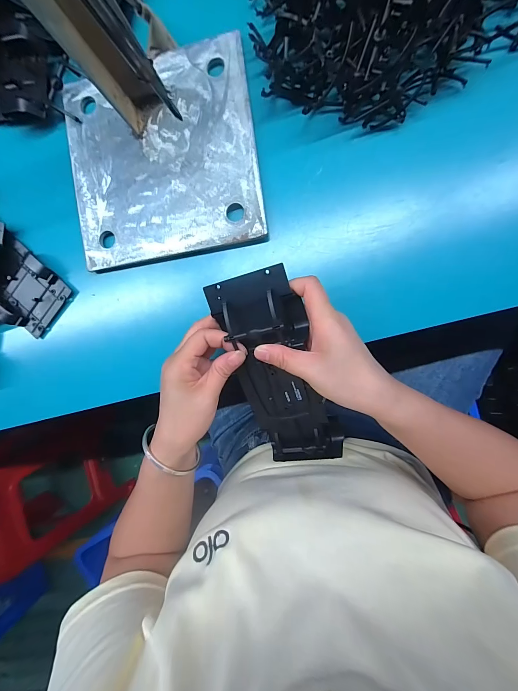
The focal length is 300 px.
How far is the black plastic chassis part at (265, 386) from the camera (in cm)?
26.6
